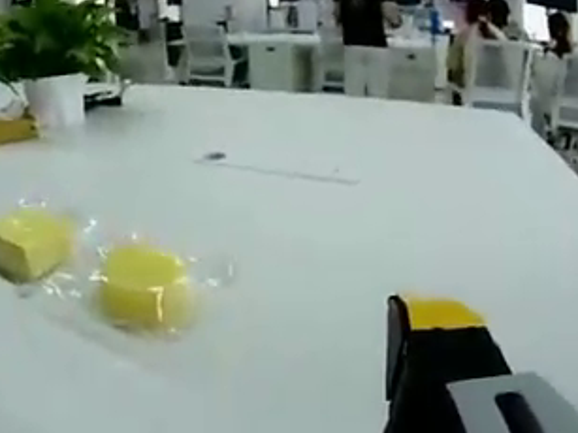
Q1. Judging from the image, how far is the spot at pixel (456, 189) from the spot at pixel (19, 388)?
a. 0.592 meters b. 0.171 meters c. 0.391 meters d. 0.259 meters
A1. a.

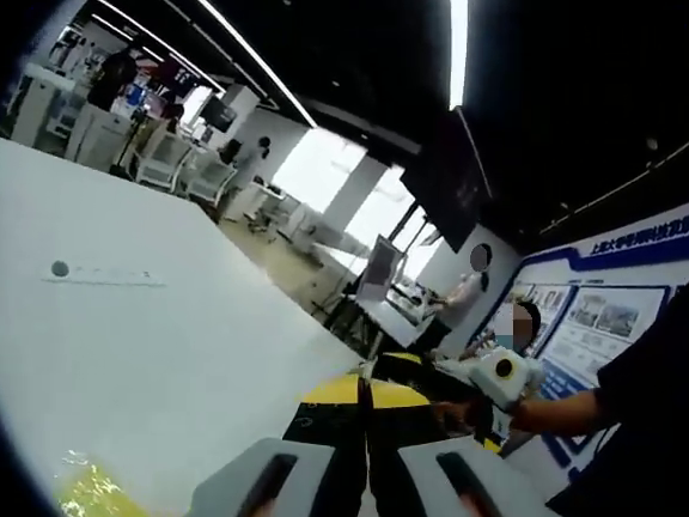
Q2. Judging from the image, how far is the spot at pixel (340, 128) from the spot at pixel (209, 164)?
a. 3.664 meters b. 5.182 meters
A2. a.

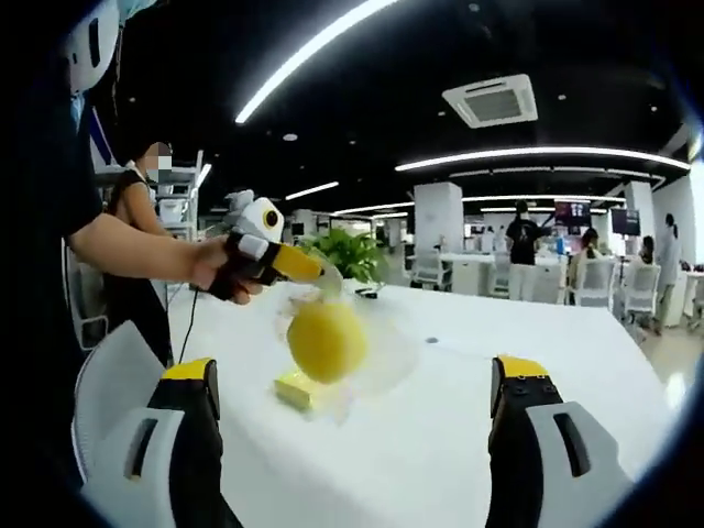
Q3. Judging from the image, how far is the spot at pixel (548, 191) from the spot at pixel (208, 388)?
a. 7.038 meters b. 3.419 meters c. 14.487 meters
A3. a.

